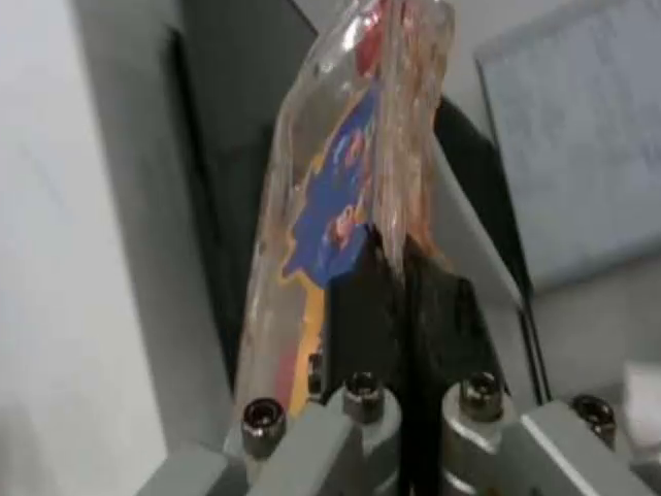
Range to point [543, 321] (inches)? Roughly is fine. 104
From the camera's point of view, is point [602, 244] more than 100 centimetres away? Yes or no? Yes
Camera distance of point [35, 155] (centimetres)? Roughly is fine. 87
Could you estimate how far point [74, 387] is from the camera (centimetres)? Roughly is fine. 88
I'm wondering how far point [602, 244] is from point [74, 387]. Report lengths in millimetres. 2331
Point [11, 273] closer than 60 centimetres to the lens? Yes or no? No
